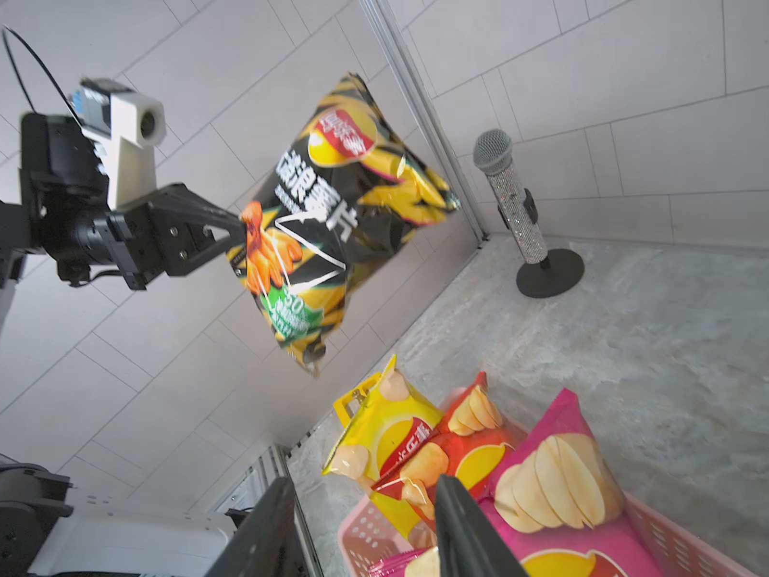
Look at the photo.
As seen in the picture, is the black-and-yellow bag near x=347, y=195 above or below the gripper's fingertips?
above
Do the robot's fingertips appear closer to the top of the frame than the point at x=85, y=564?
yes
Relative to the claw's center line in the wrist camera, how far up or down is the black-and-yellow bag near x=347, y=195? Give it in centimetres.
up 4.5
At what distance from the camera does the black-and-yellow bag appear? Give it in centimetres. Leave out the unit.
25.1
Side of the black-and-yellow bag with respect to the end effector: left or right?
left
